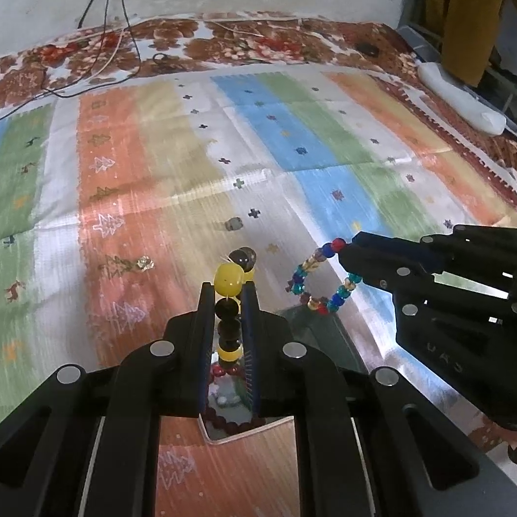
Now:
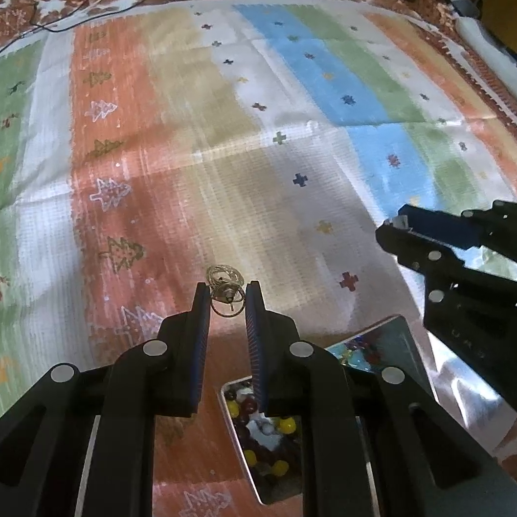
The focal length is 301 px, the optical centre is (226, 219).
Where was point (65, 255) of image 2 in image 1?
[72, 266]
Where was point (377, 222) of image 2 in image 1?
[319, 244]
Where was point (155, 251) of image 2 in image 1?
[140, 265]
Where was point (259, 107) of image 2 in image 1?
[224, 161]
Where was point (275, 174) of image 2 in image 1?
[234, 210]
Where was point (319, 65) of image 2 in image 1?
[279, 125]
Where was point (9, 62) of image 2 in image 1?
[25, 120]
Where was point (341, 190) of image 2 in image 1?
[288, 220]
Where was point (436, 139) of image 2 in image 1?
[381, 175]
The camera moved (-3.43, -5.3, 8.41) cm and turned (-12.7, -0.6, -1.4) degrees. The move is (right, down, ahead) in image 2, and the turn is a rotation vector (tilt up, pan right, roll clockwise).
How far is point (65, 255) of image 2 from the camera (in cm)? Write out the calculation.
Same point in image 1: (72, 266)
Lens distortion: too large to triangulate
Depth by eye ≈ 24.6 cm
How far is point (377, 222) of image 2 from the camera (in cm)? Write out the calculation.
Same point in image 1: (319, 244)
Lens distortion: too large to triangulate
Depth by eye ≈ 28.7 cm
